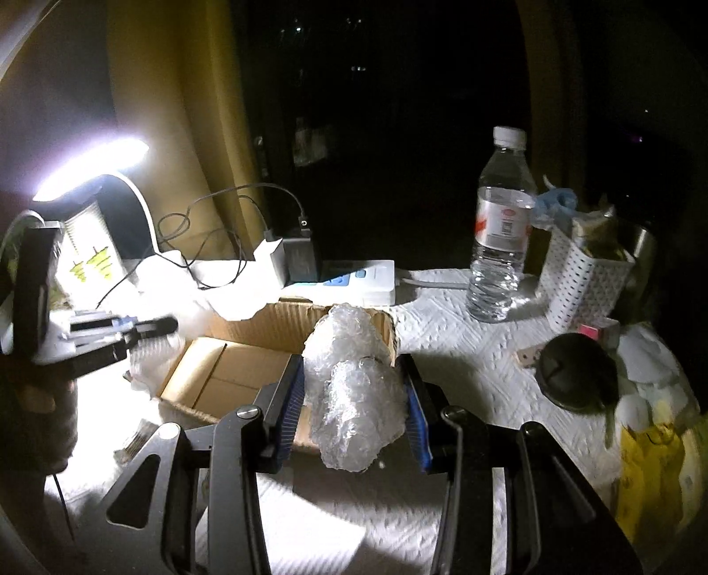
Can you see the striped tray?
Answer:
no
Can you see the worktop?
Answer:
yes
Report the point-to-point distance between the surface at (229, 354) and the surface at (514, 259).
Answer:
around 33.7 centimetres
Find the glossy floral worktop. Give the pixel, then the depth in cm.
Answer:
I don't see any glossy floral worktop in this image.
